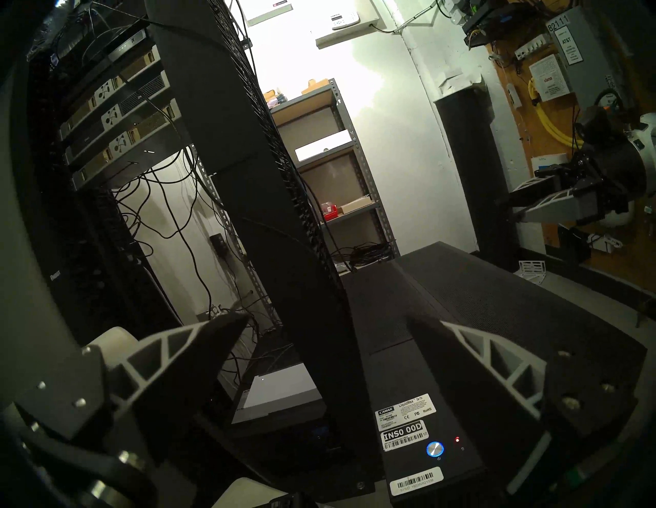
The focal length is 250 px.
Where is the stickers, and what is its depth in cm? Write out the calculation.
Location: (404, 414)
Opposite edges: (376, 422), (432, 402)
Size in the image = √((432 - 376)² + (422 - 402)²) = 59 px
True size ≈ 7.0 cm
Distance = focal length × true size / size in the image = 250 × 7.0 / 59 = 29.7 cm
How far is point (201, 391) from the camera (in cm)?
7.9
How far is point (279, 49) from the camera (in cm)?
154.4
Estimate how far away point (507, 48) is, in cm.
93.2
